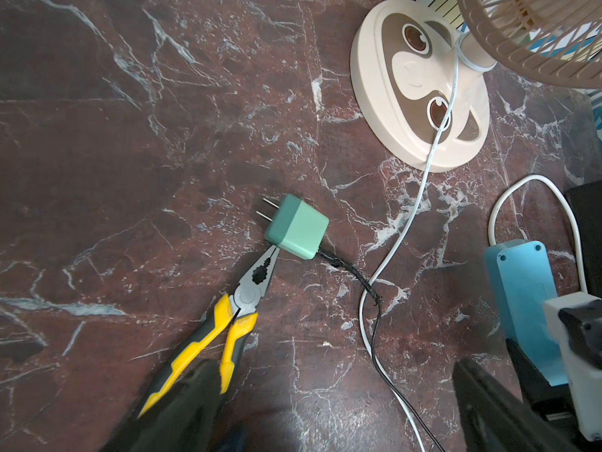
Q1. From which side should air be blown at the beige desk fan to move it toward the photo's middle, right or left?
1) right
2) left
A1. 1)

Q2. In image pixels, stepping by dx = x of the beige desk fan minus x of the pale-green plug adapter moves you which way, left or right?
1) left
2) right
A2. 2)

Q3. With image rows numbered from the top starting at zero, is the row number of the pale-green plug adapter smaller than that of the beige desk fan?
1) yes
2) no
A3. 2)

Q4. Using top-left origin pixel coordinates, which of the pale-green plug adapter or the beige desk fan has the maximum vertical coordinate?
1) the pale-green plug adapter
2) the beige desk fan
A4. 1)

